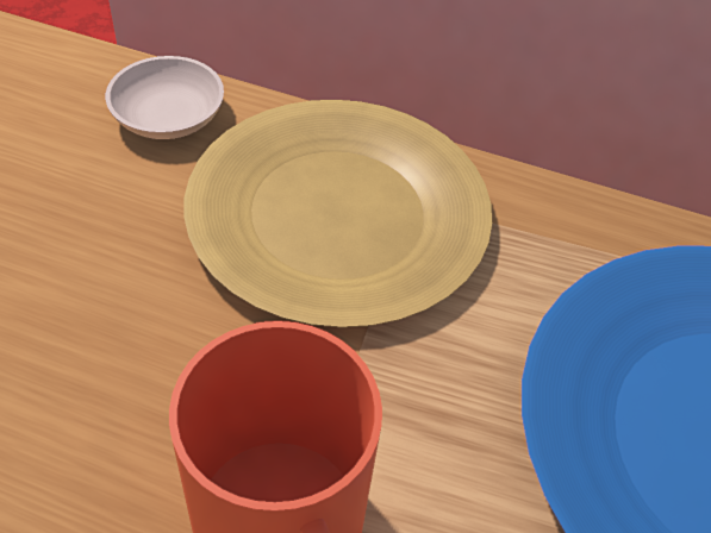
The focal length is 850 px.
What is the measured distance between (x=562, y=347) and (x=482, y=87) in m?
0.389

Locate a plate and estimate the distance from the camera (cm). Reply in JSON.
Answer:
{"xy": [337, 213], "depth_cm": 54.2}

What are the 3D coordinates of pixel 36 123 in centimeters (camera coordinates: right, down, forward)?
(-22.3, -10.0, 58.3)

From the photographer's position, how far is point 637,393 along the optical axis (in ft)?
1.550

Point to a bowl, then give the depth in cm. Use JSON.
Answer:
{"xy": [164, 96], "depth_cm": 60.3}

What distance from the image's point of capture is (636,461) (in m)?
0.446

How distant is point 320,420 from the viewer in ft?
1.341

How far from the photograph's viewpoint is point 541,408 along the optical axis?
17.57 inches

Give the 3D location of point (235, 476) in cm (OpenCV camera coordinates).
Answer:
(-6.1, 10.6, 42.5)

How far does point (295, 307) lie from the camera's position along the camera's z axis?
48.2 cm

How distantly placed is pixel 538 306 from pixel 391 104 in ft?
1.300

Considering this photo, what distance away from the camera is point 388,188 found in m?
0.559

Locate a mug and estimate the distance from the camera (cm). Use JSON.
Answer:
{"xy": [278, 446], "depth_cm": 43.7}

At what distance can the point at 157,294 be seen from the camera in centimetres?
49.8

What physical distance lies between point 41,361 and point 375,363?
187 mm

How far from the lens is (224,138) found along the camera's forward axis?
564 mm

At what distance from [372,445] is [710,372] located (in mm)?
251
